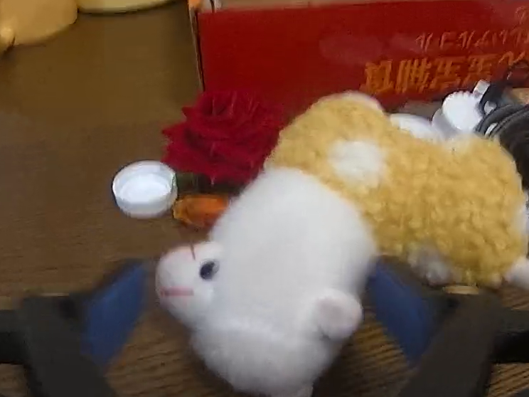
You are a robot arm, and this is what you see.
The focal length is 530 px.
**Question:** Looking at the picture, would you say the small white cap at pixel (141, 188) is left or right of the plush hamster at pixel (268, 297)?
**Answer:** Left.

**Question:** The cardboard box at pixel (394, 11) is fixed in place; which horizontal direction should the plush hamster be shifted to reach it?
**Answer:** Right.

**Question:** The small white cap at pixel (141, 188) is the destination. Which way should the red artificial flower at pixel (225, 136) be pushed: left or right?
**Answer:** Left.

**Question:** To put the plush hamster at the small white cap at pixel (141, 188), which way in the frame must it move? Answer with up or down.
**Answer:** Up.

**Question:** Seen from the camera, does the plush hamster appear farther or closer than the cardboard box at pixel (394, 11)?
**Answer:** Closer.

